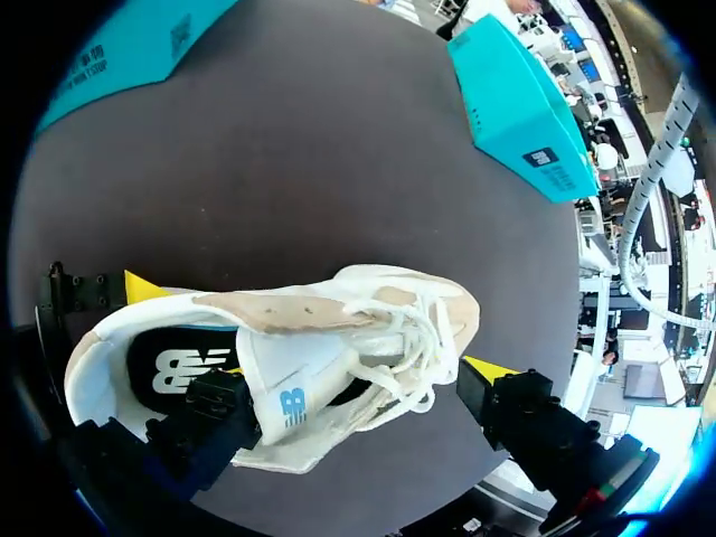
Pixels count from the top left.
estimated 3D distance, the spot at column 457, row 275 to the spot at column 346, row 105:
22.4 centimetres
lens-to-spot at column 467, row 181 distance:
27.5 centimetres
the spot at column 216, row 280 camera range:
14.6 centimetres
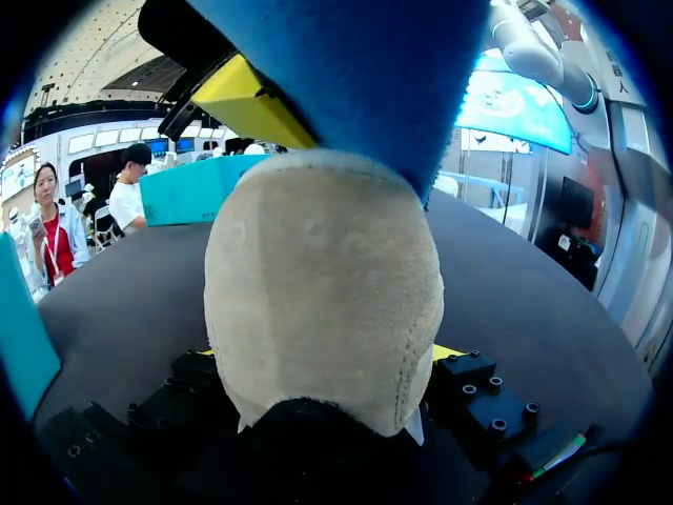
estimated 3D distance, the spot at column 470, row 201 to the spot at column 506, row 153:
122.7 centimetres
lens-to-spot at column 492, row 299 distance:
18.5 centimetres
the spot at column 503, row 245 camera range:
31.4 centimetres
